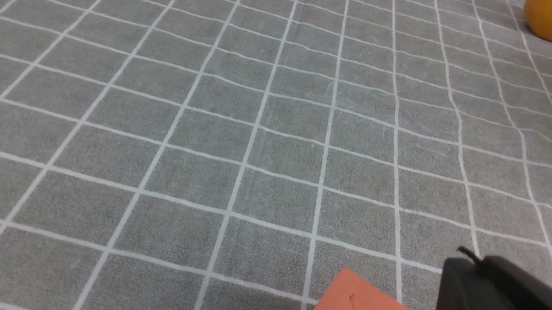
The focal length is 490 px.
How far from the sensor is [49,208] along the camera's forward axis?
9.33 inches

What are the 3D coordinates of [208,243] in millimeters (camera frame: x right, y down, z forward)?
(-34, 44, 244)

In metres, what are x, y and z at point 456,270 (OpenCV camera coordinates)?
(0.039, 0.025, 0.106)

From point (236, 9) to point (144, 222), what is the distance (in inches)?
9.86

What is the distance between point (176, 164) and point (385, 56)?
237 mm

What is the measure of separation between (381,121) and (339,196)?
9.1cm

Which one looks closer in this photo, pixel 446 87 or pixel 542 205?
pixel 542 205

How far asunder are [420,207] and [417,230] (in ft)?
0.06

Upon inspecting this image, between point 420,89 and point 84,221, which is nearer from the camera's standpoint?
point 84,221

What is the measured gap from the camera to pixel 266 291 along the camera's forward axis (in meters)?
0.23

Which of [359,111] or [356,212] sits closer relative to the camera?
[356,212]

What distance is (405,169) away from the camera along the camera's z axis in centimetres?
32.7

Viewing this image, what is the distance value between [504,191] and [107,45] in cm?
29.3

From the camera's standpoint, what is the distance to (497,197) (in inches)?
13.02

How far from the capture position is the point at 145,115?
0.994 ft

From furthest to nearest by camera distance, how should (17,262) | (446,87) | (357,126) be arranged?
1. (446,87)
2. (357,126)
3. (17,262)

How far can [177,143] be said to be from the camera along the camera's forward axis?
292mm

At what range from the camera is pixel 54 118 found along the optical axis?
283mm

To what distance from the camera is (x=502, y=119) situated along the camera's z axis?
400mm

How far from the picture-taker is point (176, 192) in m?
0.26

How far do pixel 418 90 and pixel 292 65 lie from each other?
107 mm

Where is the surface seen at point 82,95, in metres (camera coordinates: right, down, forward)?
(-0.117, -0.036, 0.303)

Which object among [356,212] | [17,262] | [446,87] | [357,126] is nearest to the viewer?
[17,262]
